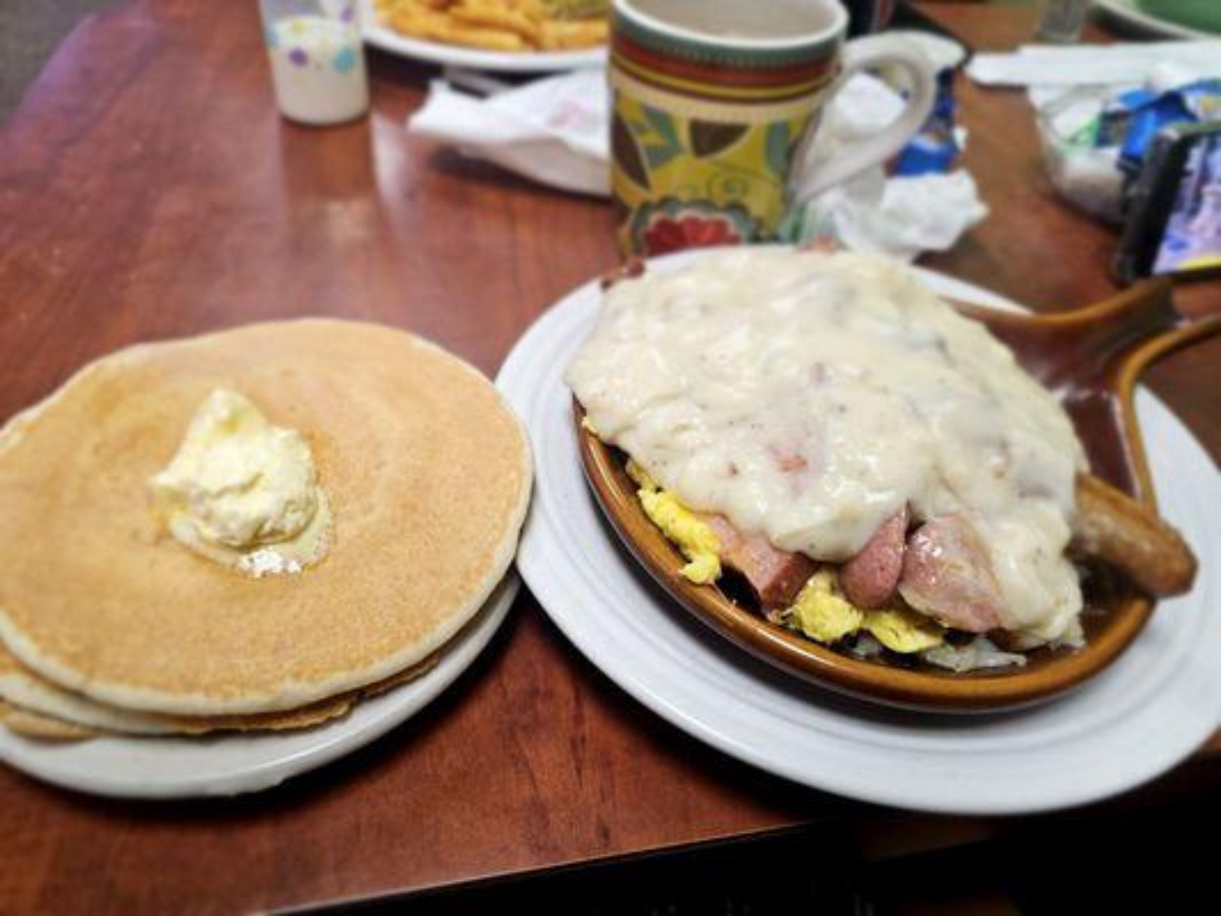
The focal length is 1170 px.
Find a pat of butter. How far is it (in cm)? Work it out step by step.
Pixel: (243, 491)
Edge pixels: (191, 420), (305, 564)
Span in pixels = sqrt((305 - 191)^2 + (564 - 420)^2) = 184 px
True span: about 4.9 cm
Distance from the camera = focal length * true span / span in pixels = 1170 * 4.9 / 184 = 31.2 cm
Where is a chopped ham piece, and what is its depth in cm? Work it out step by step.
Pixel: (951, 575)
Edge pixels: (922, 525), (983, 630)
Span in pixels = sqrt((983 - 922)^2 + (630 - 525)^2) = 121 px
True span: about 3.1 cm
Distance from the camera = focal length * true span / span in pixels = 1170 * 3.1 / 121 = 30.0 cm
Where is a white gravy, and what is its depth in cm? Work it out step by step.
Pixel: (837, 415)
Edge pixels: (603, 319), (1070, 507)
Span in pixels = sqrt((1070 - 603)^2 + (507 - 319)^2) = 503 px
True span: about 13.9 cm
Distance from the camera = focal length * true span / span in pixels = 1170 * 13.9 / 503 = 32.3 cm
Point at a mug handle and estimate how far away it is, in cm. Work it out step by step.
Pixel: (889, 133)
Edge pixels: (807, 202), (915, 49)
Span in pixels = sqrt((915 - 807)^2 + (202 - 49)^2) = 187 px
True span: about 7.2 cm
Distance from the camera = focal length * true span / span in pixels = 1170 * 7.2 / 187 = 45.0 cm
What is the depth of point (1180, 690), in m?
0.303
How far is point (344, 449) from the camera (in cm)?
33.9
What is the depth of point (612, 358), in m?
0.334
